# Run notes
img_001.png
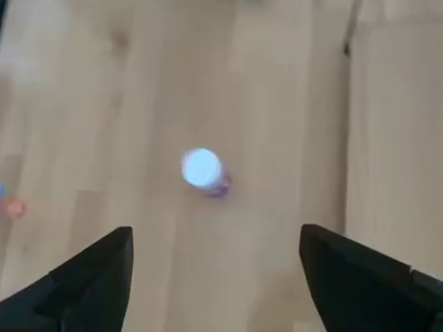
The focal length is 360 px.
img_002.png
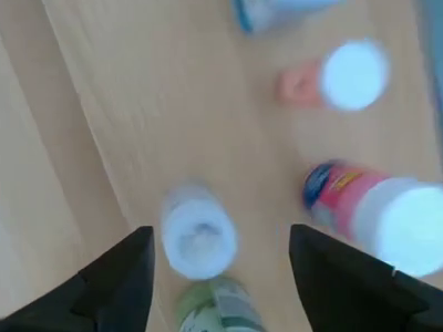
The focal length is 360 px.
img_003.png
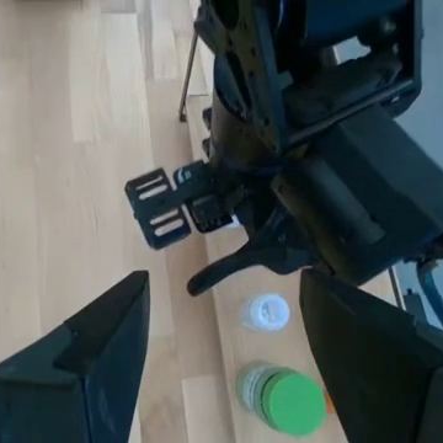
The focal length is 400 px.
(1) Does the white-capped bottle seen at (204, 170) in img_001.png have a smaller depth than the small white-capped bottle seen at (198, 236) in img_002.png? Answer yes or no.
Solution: No
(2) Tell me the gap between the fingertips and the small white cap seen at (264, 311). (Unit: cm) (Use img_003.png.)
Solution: 26.3
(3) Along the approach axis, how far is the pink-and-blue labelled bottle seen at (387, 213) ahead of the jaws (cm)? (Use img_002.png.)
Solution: 3.1
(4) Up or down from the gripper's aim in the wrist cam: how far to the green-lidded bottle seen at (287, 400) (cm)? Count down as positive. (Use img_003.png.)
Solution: 18.0
